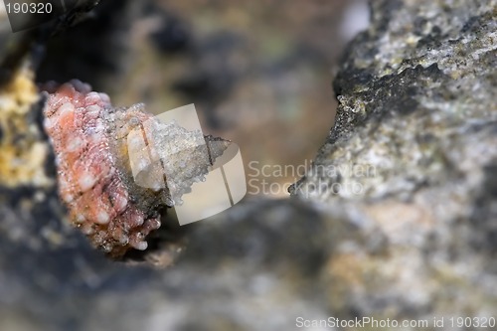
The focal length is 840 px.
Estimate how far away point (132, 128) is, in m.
0.093
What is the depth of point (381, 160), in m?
0.078
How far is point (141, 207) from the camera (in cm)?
9.3
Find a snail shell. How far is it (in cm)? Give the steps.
Pixel: (115, 162)
Edge pixels: (44, 88), (171, 206)
Apparent span = √((171 − 44)² + (206 − 88)²) = 173 px
Real span ≈ 1.9 cm
Distance from the camera = focal length × real span / apparent span = 840 × 1.9 / 173 = 9.2 cm
